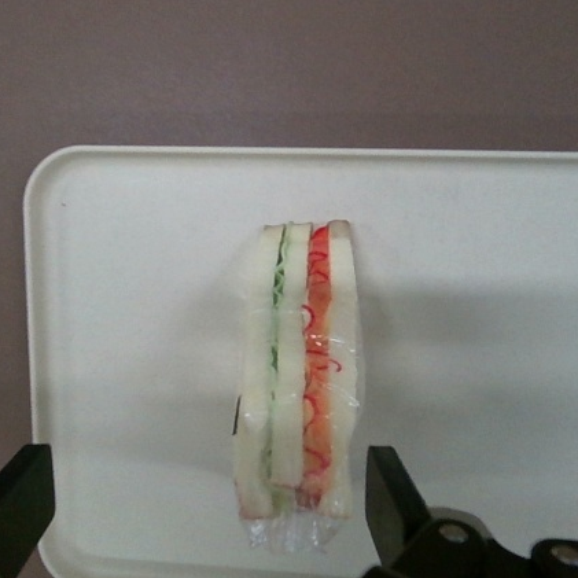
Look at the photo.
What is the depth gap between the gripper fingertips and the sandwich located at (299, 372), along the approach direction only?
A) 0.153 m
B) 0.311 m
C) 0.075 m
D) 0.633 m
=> C
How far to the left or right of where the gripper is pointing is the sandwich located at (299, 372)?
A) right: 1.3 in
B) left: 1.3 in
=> A
